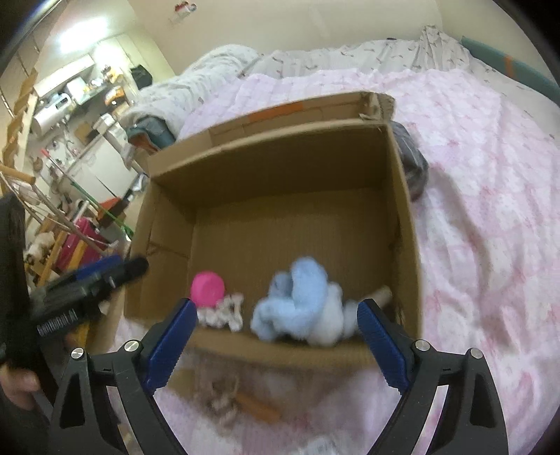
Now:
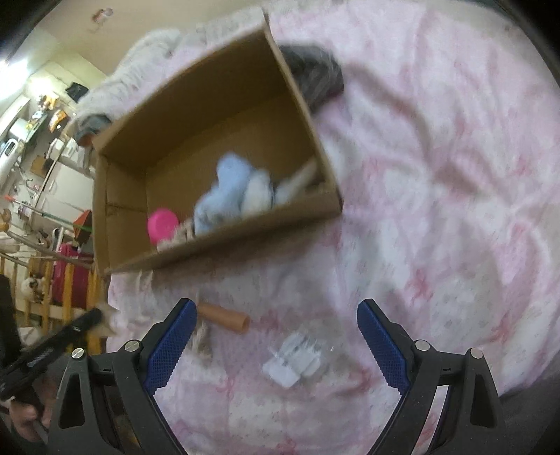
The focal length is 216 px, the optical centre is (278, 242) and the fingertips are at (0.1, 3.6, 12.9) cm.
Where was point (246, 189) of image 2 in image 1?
[321, 311]
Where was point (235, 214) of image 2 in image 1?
[304, 334]
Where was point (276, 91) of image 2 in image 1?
[366, 184]
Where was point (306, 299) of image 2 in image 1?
[341, 414]
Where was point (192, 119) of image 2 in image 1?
[268, 183]
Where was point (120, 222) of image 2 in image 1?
[159, 265]
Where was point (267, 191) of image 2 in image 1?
[341, 318]
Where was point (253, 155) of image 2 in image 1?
[328, 255]
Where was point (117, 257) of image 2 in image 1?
[149, 306]
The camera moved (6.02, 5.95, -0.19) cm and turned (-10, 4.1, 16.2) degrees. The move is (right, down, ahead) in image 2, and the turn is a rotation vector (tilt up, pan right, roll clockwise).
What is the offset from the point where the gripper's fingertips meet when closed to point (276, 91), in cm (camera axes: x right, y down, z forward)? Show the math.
Match in image 1: (366, 184)
Lens distortion: too large to triangulate
Estimated depth: about 22.4 cm
Right of the camera: about -0.2 cm
Down from the camera: about -19.2 cm
Offset = (right, down, depth) - fingertips = (-0.2, -19.2, 22.4) - (0.1, 3.6, 12.9) = (-0.3, -22.8, 9.5) cm
If I closed now, would that point be between the fingertips? no
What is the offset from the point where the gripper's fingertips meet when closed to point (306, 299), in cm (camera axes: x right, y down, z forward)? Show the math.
Match in image 1: (341, 414)
Lens distortion: too large to triangulate
Estimated depth: about 17.0 cm
Right of the camera = (x - centre x) * depth / focal length = (306 - 278) * 17.0 / 216 = 2.2 cm
Down from the camera = (y - centre y) * depth / focal length = (299 - 242) * 17.0 / 216 = 4.5 cm
Offset = (right, down, depth) - fingertips = (2.2, 4.5, 17.0) - (0.1, 3.6, 12.9) = (2.1, 0.9, 4.1) cm
If I closed now, would that point be between the fingertips? no
